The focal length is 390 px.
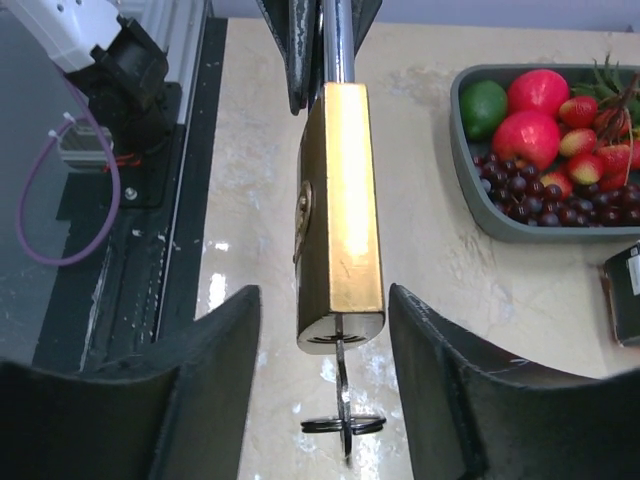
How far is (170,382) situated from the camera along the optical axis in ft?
0.206

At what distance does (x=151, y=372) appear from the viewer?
68mm

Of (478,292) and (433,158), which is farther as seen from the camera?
(433,158)

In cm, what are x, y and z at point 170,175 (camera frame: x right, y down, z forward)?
(-19.3, -8.7, 48.2)

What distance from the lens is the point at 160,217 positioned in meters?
0.460

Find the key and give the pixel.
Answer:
[342, 405]

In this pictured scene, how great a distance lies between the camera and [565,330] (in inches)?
17.12

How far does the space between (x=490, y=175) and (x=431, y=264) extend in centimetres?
12.6

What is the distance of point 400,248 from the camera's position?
1.526 ft

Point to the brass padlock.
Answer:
(340,205)

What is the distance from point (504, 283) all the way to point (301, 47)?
0.408m

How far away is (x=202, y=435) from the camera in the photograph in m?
0.078

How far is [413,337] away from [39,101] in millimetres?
621

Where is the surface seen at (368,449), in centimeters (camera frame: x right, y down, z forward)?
(3.9, 19.4, 37.3)

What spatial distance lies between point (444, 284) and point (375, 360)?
0.120 metres

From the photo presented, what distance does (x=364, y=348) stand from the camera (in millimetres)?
413

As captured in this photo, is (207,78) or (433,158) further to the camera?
(207,78)

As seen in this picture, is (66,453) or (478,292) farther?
(478,292)

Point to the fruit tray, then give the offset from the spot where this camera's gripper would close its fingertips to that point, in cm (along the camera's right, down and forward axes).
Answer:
[458,150], offset (16.0, -13.4, 32.7)

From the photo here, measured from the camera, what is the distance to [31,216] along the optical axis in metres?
0.447
